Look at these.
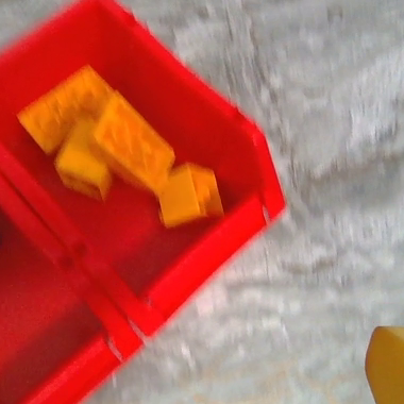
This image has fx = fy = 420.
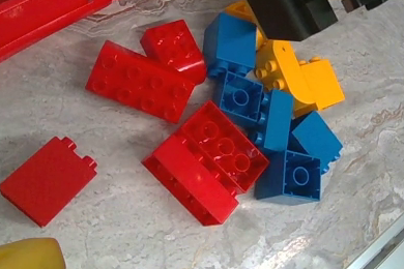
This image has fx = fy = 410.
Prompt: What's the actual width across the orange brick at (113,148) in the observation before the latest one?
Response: 3.6 cm

